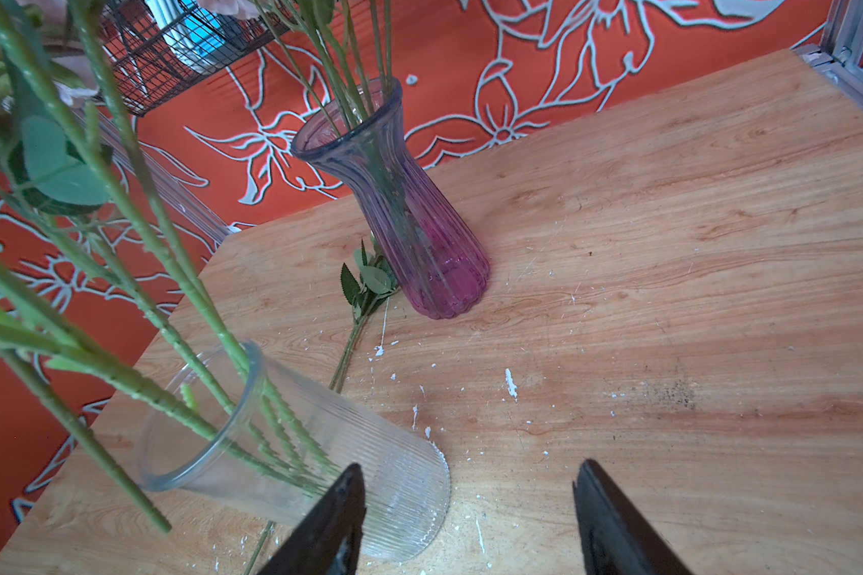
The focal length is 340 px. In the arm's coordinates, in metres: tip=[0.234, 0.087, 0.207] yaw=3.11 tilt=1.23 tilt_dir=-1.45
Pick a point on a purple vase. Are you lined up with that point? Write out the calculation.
Purple vase: pixel (431, 248)
Where the gripper would land if it went straight down: (585, 554)
Error right in the image ≈ -0.082 m
Error up in the image ≈ 0.226 m
Image right, in the arm's axes = (cos(yaw), sin(yaw)) = (cos(3.11), sin(3.11)) = (-1.000, 0.032)
Image up, in the arm's axes = (-sin(yaw), cos(yaw)) = (-0.032, -1.000)
Move = error right · image right + error up · image up = -0.082 · (-1.000, 0.032) + 0.226 · (-0.032, -1.000) = (0.075, -0.229) m
Goal = tip + move = (0.234, 0.087) + (0.075, -0.229) = (0.309, -0.142) m
Distance to move = √(0.075² + (-0.229)²) = 0.241 m
Lined up (within 0.02 m)? 0.241 ≥ 0.02, so no
